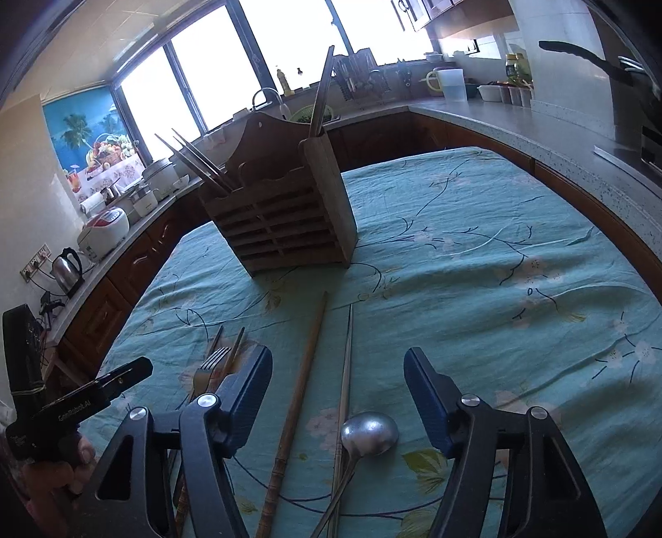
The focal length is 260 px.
Say how far the fork near 211,364 is from the metal chopstick near 346,373.
a: 217 millimetres
b: 133 millimetres
c: 82 millimetres
d: 50 millimetres
b
How far do you reckon the metal spoon near 368,431 is from the slatted wooden utensil holder near 281,219?
a: 305 millimetres
b: 192 millimetres
b
Which one is farther, camera-wise: the slatted wooden utensil holder near 281,219 or the metal chopstick near 346,373?
a: the slatted wooden utensil holder
b: the metal chopstick
a
Estimate, in the real 3D scene, the distance from the spot at 346,267 to the spot at 535,204.
a: 176 millimetres
b: 247 millimetres
b
How far into the scene is the fork near 211,364, counting from the camera?
a: 212 millimetres
b: 147 millimetres
c: 102 millimetres
d: 307 millimetres
a
Not the pixel distance, the real one: how far is the spot at 309,419 from the spot at 488,395?
a: 67 millimetres
b: 333 millimetres
c: 114 millimetres
d: 195 millimetres
c
what depth is the metal spoon near 368,431 at
a: 71 millimetres
b: 125 millimetres
c: 219 millimetres
b
Estimate the extra distance from the camera to the spot at 355,86 compared with the spot at 309,419.
a: 247 millimetres
b: 389 millimetres
c: 612 millimetres
d: 964 millimetres
d
